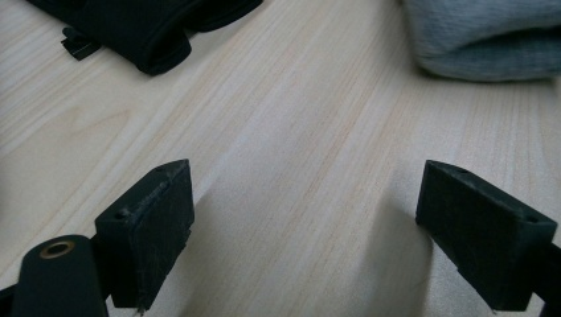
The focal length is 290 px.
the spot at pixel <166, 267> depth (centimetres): 7.3
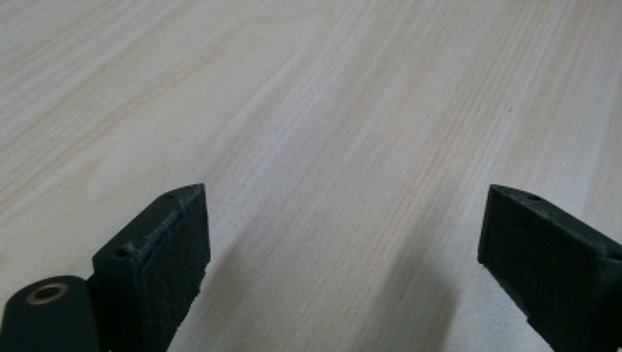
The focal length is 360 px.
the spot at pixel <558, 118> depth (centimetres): 14.3
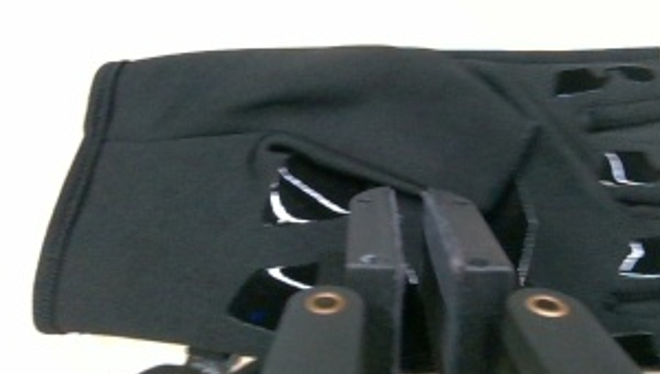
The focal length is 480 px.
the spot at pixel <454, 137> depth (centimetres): 11.3
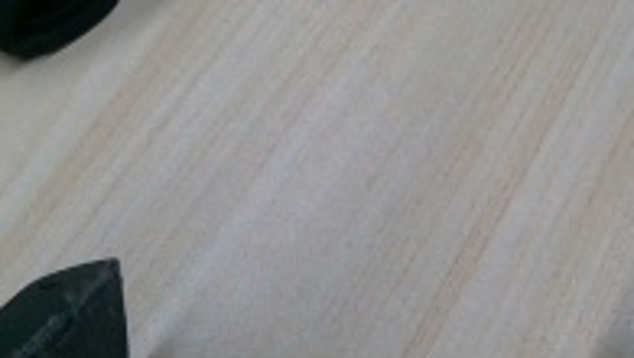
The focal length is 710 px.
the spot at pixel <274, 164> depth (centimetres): 12.9
